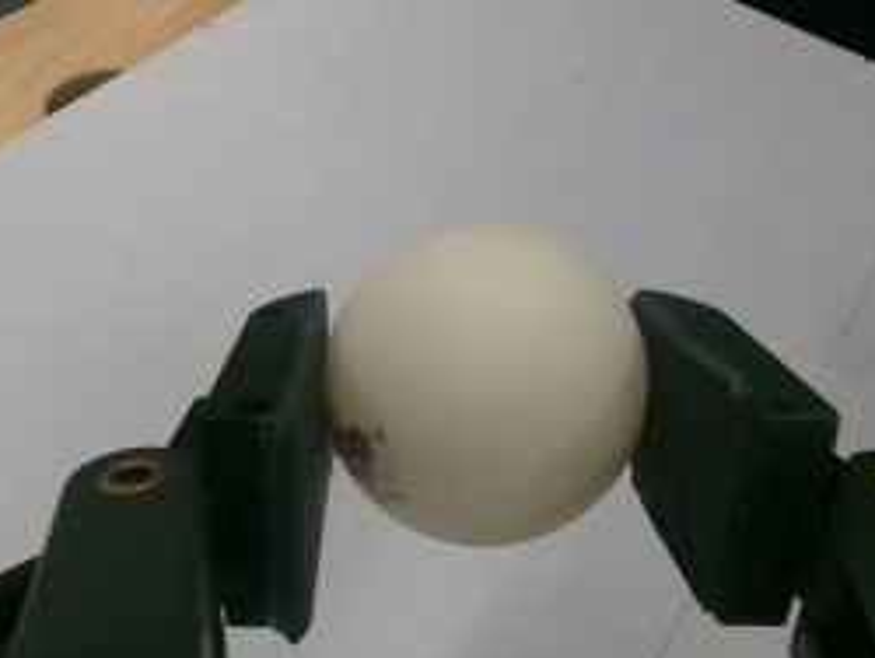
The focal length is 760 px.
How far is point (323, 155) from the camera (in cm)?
30.8
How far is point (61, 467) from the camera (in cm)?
22.7
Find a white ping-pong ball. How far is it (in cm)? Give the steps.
Location: (484, 386)
Edge pixels: (327, 385), (645, 385)
Apparent span = 645 - 327 = 318 px
Actual span ~ 4.4 cm
Depth = focal length * actual span / apparent span = 760 * 4.4 / 318 = 10.5 cm
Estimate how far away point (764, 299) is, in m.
0.284
